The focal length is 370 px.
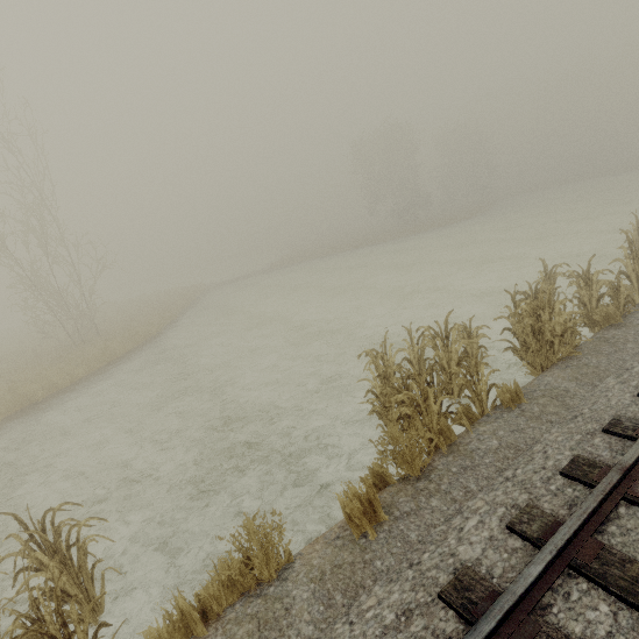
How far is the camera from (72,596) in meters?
4.28

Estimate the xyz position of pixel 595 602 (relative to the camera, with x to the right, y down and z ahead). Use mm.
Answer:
(2103, 2164, 2857)

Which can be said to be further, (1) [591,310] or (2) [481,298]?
(2) [481,298]

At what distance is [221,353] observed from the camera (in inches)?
593

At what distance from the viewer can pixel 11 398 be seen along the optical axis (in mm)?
14689

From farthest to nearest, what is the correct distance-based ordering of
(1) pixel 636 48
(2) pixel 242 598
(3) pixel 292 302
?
(1) pixel 636 48 → (3) pixel 292 302 → (2) pixel 242 598

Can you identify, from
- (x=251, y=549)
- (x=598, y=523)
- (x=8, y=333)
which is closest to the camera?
(x=598, y=523)

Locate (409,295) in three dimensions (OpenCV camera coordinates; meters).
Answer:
(4.06, -1.08, 17.17)

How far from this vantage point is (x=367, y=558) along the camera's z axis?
380cm

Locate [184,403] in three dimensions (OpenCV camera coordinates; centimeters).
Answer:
(-406, 253, 1096)

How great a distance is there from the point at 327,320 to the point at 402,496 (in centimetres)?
1189

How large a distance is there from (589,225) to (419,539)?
2453 centimetres

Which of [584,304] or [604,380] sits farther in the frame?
[584,304]

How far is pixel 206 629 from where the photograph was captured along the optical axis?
3535 mm

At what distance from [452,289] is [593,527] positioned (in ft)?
45.1

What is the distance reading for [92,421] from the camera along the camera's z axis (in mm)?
11169

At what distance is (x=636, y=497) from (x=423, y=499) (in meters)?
1.99

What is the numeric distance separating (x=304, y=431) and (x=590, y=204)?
106 feet

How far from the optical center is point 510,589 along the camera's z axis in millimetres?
2850

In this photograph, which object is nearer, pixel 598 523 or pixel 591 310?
pixel 598 523
